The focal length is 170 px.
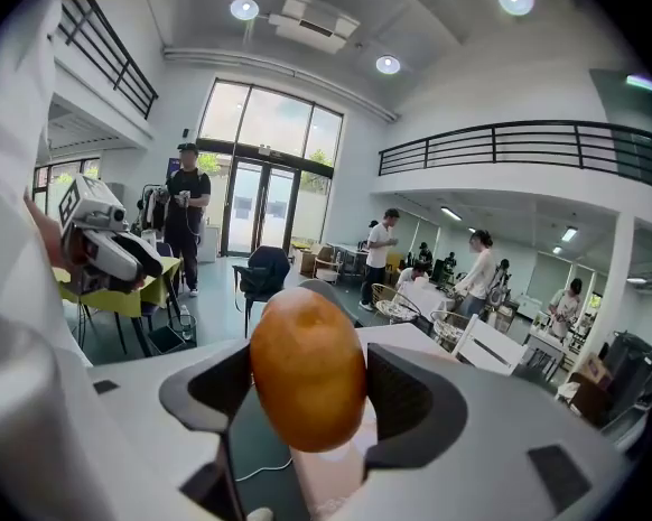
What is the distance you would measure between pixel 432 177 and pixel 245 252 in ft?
15.11

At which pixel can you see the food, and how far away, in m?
[306,369], 0.080 m

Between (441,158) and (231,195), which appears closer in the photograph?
(441,158)

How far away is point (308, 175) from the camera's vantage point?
4157mm

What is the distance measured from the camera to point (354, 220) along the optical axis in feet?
15.52

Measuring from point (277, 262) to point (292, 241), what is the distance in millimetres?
2832

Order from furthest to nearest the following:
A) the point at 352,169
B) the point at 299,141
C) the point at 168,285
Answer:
the point at 352,169, the point at 299,141, the point at 168,285

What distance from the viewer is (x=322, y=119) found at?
384.4 centimetres

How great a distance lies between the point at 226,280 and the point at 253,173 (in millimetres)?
2622

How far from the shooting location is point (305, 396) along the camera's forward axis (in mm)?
78

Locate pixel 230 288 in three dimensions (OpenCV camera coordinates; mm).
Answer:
(-1502, 442, 2401)

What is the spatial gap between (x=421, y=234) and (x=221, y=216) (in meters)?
6.78

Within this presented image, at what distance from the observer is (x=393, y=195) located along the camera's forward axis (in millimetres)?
5096

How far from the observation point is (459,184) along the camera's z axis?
254.3cm

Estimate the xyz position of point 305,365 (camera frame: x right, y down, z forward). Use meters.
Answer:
(-0.010, 0.056, 0.080)

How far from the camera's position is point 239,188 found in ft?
11.54

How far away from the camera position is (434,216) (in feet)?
20.04

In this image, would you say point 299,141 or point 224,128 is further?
point 299,141
